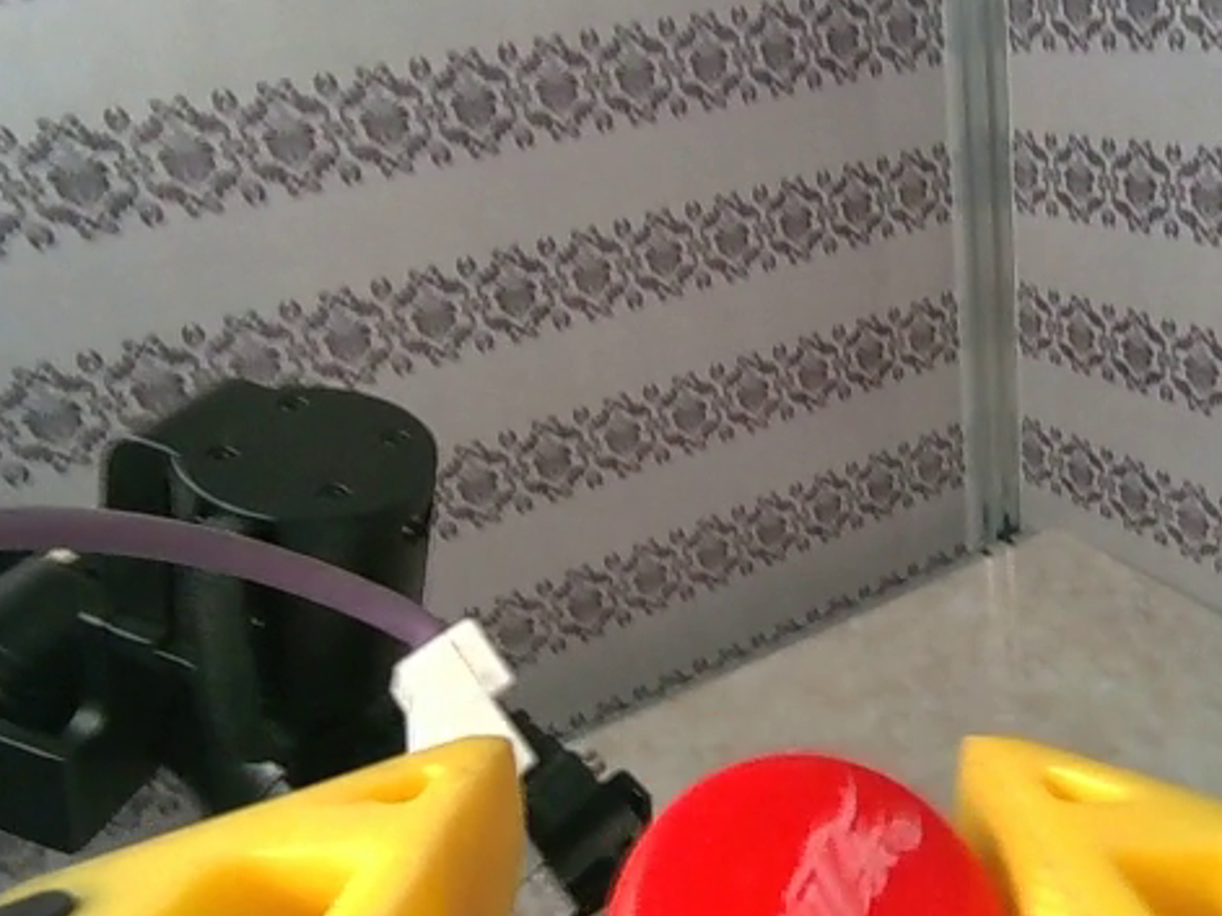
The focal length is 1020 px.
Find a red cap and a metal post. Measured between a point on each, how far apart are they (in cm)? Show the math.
Red cap: pixel (800, 899), depth: about 7.1 cm
Metal post: pixel (969, 156), depth: about 88.3 cm
Offset across the image: about 31.5 cm
Depth offset = 88.3 - 7.1 = 81.2 cm
Distance = sqrt(offset across the image^2 + depth offset^2) = sqrt(31.5^2 + 81.2^2) = 87.1 cm
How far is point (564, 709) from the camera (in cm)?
86.3
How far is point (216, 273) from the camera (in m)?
0.641
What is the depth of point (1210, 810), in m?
0.074
